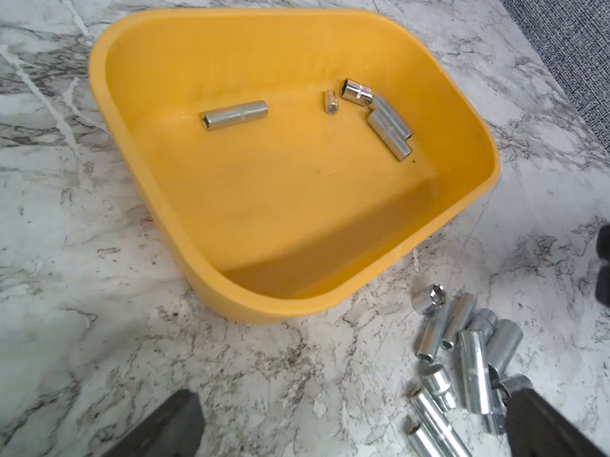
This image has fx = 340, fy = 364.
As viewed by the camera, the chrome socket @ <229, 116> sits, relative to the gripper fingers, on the left.
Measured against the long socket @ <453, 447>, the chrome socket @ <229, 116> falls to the left in the image.
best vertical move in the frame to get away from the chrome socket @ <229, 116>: down
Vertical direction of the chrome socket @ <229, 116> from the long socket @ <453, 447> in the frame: up
